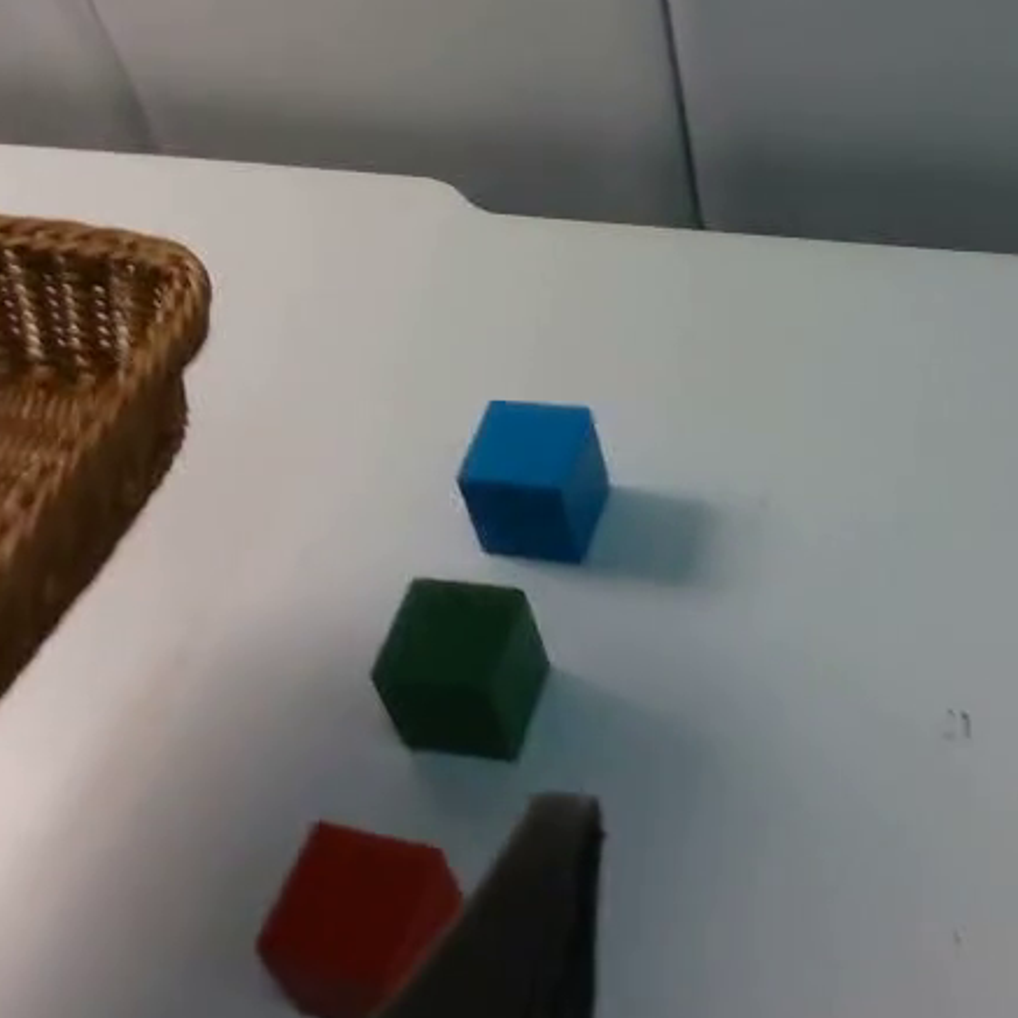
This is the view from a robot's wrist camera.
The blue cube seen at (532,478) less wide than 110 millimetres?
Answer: Yes.
